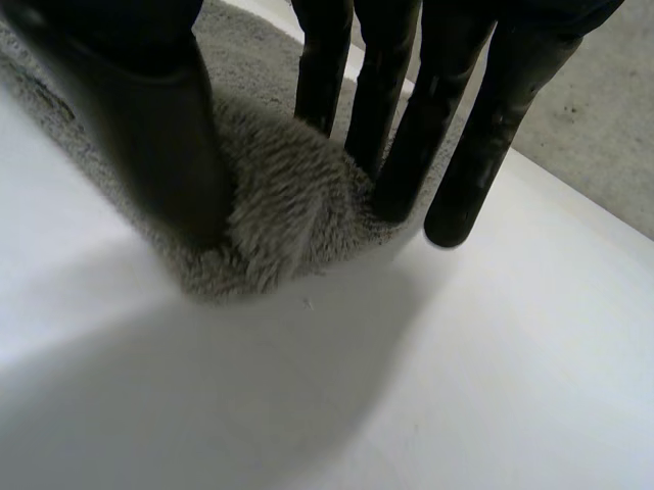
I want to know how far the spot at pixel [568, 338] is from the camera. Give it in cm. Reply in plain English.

The z-distance from the camera to the spot at pixel [568, 338] is 19.0 cm.

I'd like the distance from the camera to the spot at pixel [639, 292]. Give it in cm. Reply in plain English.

In camera coordinates, the spot at pixel [639, 292] has a depth of 29.0 cm.

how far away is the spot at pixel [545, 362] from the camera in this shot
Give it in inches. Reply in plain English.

The depth of the spot at pixel [545, 362] is 6.7 in.

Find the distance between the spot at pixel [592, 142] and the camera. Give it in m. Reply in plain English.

From where the picture was taken, the spot at pixel [592, 142] is about 0.508 m away.

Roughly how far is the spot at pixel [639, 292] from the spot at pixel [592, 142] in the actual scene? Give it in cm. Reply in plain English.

Measured point to point, the spot at pixel [639, 292] and the spot at pixel [592, 142] are 29.5 cm apart.

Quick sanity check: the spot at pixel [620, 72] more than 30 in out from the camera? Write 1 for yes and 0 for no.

0

